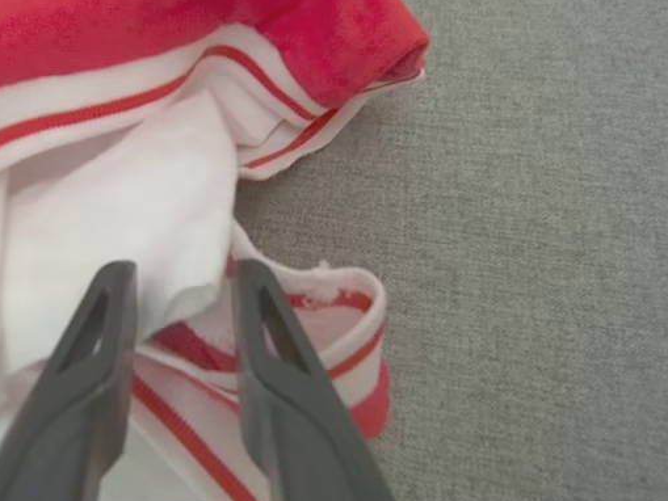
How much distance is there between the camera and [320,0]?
137mm

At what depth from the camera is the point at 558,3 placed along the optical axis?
0.218 metres

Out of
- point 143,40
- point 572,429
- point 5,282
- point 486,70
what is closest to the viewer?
point 5,282

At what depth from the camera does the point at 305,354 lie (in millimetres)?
80

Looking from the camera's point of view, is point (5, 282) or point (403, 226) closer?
point (5, 282)

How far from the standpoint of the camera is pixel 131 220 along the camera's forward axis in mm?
109

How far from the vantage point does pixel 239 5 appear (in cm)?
13.3

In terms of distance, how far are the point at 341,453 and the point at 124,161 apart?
0.243 feet

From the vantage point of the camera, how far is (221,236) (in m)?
0.110

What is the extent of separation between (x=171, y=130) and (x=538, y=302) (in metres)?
0.096

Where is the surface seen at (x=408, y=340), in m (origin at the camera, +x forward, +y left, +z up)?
(0.158, -0.017, -0.021)

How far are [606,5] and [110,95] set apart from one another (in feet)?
0.555

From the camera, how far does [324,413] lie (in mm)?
73

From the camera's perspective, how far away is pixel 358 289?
112mm

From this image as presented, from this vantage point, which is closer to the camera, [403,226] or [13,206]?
[13,206]

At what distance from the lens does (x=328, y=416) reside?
0.073m

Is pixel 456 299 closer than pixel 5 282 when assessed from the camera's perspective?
No

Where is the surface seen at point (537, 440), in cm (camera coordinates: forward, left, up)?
(15.2, -4.3, -4.0)

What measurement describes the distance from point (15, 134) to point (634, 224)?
15.1 cm

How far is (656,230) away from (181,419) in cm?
12.9

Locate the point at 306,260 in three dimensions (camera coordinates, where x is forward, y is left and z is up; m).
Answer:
(0.164, 0.007, -0.002)

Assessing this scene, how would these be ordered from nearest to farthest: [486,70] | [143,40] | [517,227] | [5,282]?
1. [5,282]
2. [143,40]
3. [517,227]
4. [486,70]

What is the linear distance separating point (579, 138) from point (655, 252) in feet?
0.119
